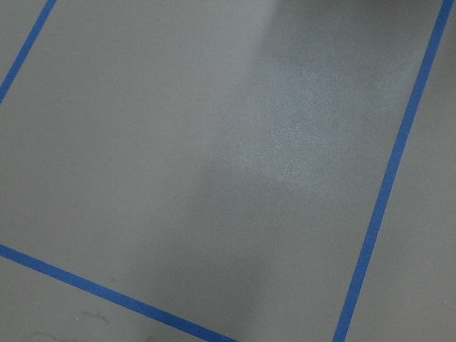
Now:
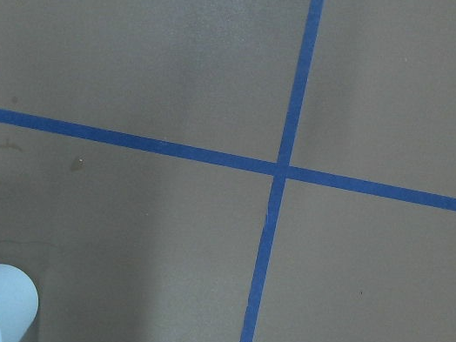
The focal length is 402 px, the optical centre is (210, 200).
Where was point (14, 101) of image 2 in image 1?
[112, 281]
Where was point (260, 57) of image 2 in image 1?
[317, 279]
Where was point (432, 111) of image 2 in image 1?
out of view
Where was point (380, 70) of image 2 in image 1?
[422, 308]
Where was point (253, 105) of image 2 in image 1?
[306, 319]
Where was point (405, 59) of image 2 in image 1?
[444, 302]
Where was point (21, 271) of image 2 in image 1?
out of view
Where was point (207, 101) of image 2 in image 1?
[267, 308]
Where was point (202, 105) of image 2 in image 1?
[262, 311]
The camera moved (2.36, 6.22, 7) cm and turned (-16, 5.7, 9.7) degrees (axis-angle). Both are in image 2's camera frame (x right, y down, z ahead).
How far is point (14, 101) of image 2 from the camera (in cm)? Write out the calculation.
In image 1: (112, 281)
Lens distortion: small
Corrected for the turn = (112, 281) rotated by (16, -5.7, -9.7) degrees = (77, 188)
Parallax in y = 188 − 101 = 87 px
Pixels from centre = 188 − 200 = -12 px
Depth = (focal length × move down − pixels from centre × move ahead) / parallax = (402 × 6.22 − (-12) × 7) / 87 = (2500.44 − (-84)) / 87 = 2584.44 / 87 = 29.7 cm
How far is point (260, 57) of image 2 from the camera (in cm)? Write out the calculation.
In image 1: (317, 279)
Lens distortion: small
Corrected for the turn = (317, 279) rotated by (16, -5.7, -9.7) degrees = (276, 150)
Parallax in y = 150 − 57 = 93 px
Pixels from centre = 150 − 200 = -50 px
Depth = (focal length × move down − pixels from centre × move ahead) / parallax = (402 × 6.22 − (-50) × 7) / 93 = (2500.44 − (-350)) / 93 = 2850.44 / 93 = 30.6 cm
